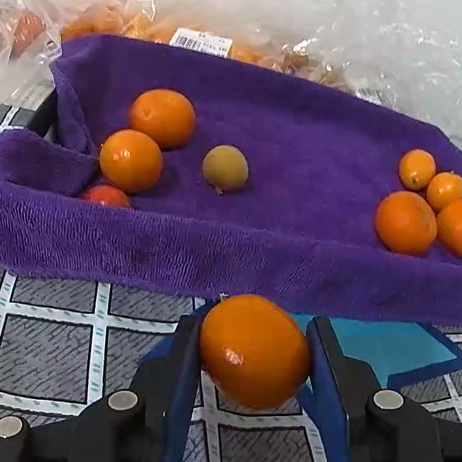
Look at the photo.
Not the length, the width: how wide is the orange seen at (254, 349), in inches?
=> approx. 1.1 inches
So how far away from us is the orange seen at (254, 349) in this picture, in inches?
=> approx. 4.0 inches
